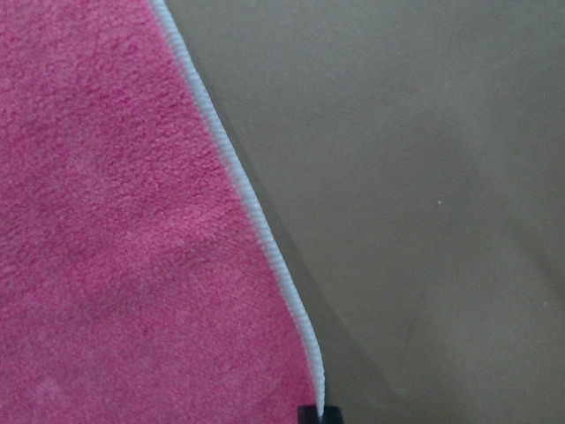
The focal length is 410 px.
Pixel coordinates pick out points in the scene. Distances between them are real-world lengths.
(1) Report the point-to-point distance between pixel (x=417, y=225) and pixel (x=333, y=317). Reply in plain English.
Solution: The distance of pixel (x=417, y=225) from pixel (x=333, y=317) is about 4.9 cm.
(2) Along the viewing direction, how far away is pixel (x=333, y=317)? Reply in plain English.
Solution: The camera sees pixel (x=333, y=317) at a depth of 16.4 cm.
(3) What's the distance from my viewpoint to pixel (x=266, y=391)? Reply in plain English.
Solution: Pixel (x=266, y=391) lies at roughly 16.4 cm from the camera.
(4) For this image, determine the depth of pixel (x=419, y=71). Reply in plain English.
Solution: The estimated depth of pixel (x=419, y=71) from the camera is 16.0 cm.
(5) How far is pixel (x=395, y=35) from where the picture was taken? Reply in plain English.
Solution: The depth of pixel (x=395, y=35) is 16.0 cm.
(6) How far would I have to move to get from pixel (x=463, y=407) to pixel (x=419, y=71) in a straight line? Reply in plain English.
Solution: The real-world distance between pixel (x=463, y=407) and pixel (x=419, y=71) is approximately 13.3 cm.
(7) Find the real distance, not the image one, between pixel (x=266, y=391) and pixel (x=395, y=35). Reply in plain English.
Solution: Going straight from pixel (x=266, y=391) to pixel (x=395, y=35) covers 15.1 cm.
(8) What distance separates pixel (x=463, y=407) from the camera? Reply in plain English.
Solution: Pixel (x=463, y=407) is at a depth of 16.0 cm.
